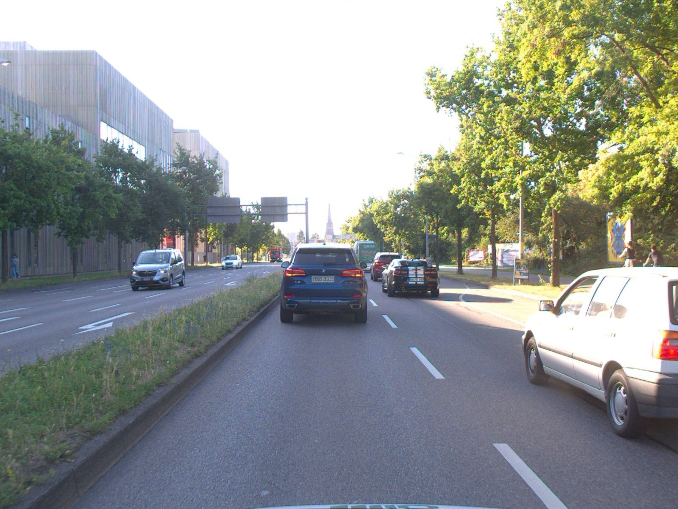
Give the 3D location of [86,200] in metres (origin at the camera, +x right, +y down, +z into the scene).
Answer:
(-16.71, -3.42, 45.53)

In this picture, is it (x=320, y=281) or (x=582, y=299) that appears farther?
(x=320, y=281)

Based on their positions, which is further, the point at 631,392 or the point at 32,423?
the point at 631,392

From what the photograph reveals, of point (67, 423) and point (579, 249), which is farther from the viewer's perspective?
point (579, 249)

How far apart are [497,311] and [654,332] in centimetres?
1333

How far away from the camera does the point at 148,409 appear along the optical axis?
19.8 ft

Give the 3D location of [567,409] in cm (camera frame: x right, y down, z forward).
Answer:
(231, 149, 689)

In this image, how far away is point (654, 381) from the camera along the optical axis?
5291 mm

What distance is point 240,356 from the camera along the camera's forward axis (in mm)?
10383

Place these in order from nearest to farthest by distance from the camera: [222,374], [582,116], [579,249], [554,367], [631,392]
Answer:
[631,392], [554,367], [222,374], [582,116], [579,249]

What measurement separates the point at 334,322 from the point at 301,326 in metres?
1.21

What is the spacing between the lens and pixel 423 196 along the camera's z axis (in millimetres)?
47845

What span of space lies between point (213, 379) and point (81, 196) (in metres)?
39.5

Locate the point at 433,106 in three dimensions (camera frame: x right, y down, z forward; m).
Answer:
(3.82, -5.68, 27.56)

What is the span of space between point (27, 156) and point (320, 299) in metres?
25.9

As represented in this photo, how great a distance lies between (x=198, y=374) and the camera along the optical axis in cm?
819

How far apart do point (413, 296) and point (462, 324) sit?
966 cm

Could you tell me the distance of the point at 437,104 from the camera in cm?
2792

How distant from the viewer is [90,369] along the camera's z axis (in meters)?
7.07

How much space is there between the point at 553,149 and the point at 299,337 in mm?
15562

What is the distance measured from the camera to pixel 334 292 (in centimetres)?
1429

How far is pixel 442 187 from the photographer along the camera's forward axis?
1939 inches

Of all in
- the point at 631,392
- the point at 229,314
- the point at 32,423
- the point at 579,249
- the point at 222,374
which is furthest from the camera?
the point at 579,249
